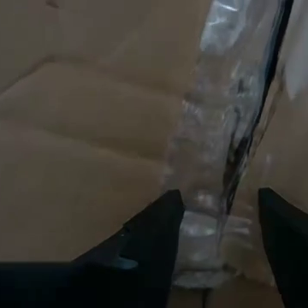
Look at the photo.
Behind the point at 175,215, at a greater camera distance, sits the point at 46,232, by 4.6 cm.
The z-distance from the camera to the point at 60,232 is 13.8 cm.
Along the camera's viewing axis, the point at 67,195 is 14.3 cm out.
